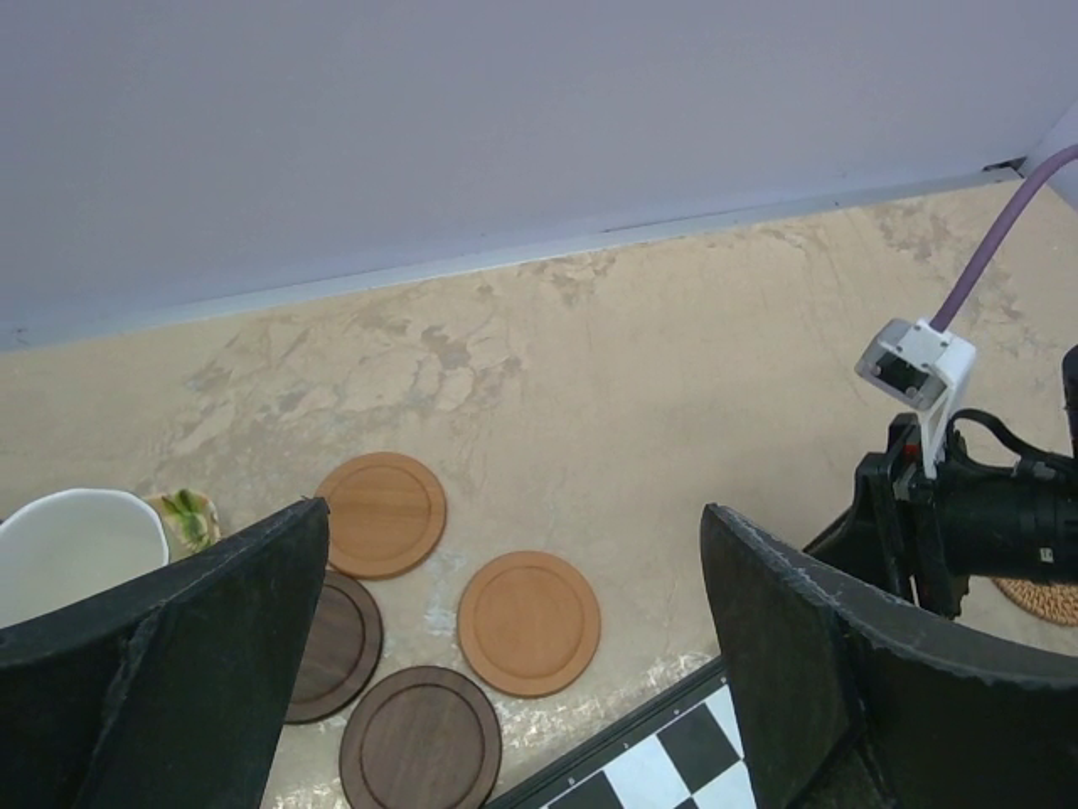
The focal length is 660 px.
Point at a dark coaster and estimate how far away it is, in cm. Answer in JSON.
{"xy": [421, 745], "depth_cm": 36.8}
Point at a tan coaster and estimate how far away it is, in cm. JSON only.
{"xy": [529, 610], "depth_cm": 41.5}
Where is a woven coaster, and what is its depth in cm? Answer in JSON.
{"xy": [1053, 602], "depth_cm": 45.6}
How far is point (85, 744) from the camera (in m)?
0.069
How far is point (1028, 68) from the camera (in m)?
0.648
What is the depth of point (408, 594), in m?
0.419
